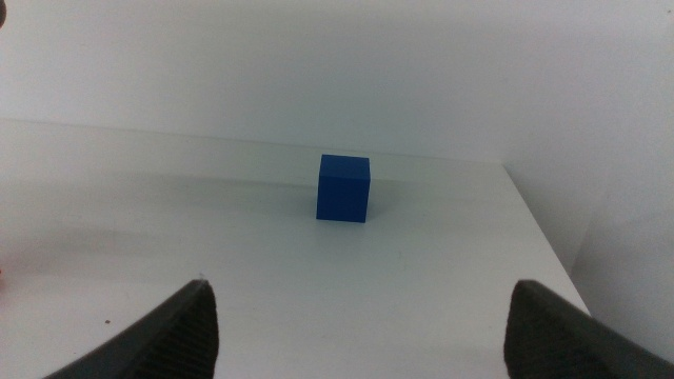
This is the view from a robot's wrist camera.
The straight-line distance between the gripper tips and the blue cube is fourteen inches.
